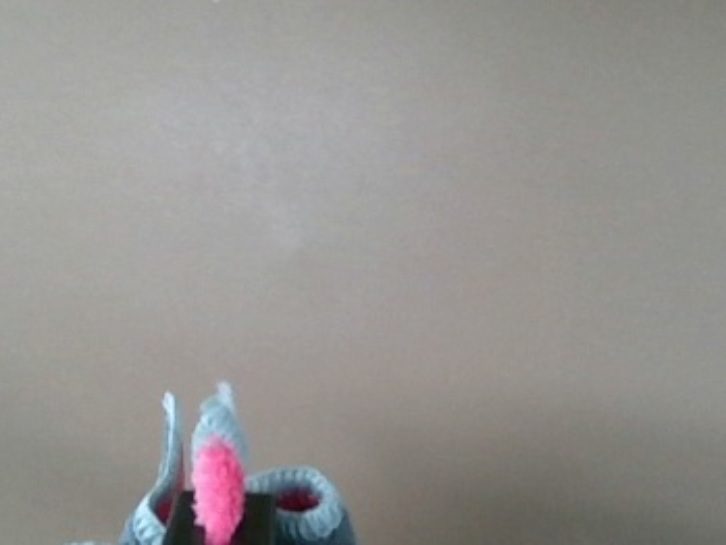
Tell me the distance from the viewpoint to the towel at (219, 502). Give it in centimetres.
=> around 14.9 centimeters
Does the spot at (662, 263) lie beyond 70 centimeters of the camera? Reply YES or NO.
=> NO
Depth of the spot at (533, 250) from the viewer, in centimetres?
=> around 43.5 centimeters
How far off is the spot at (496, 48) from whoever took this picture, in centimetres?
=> around 43.6 centimeters
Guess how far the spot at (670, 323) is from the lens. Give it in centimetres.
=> around 42.7 centimeters
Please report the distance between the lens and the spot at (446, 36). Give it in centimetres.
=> around 43.9 centimeters
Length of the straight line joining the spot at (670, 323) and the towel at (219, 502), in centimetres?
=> around 33.3 centimeters
